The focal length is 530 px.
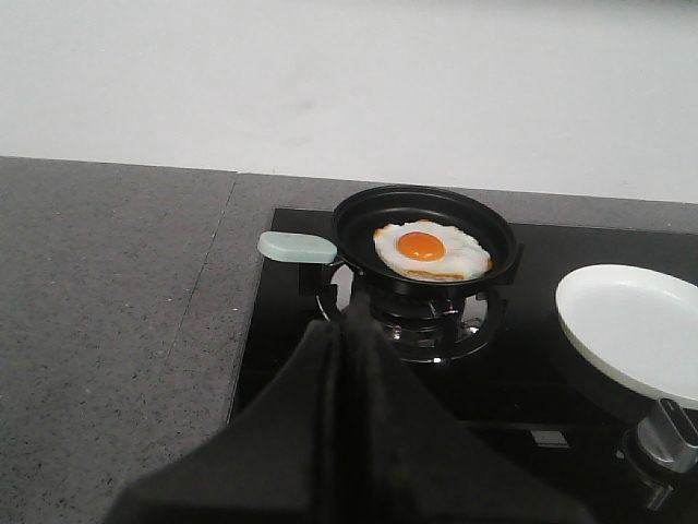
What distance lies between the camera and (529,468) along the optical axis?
14.88 inches

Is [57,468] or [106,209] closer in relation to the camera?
[57,468]

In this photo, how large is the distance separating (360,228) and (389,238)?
3.2 cm

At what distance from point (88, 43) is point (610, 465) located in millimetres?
695

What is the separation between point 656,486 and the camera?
1.225 feet

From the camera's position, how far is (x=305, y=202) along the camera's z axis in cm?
69.2

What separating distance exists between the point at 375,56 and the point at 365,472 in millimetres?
647

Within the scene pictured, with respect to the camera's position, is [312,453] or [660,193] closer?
[312,453]

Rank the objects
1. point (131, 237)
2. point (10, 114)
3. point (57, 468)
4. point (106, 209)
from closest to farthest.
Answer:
point (57, 468) < point (131, 237) < point (106, 209) < point (10, 114)

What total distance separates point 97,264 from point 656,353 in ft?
1.769

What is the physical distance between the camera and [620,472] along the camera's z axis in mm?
382

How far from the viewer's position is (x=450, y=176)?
0.755 m

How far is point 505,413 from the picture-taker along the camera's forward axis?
0.419m

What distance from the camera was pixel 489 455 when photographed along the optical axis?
0.064 meters

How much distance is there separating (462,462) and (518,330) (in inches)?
18.51

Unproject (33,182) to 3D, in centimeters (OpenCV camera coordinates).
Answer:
(-39.8, -6.9, 67.8)

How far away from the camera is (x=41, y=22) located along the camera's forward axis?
2.100 feet

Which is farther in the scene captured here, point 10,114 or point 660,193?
point 660,193

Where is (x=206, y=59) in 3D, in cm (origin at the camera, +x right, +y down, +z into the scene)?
(-17.7, -22.0, 66.5)

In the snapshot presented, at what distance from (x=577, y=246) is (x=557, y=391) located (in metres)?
0.257

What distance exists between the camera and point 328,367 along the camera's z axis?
9.2 centimetres

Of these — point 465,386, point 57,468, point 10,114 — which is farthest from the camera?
point 10,114

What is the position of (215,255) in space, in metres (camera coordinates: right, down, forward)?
(-0.145, 0.020, 0.575)
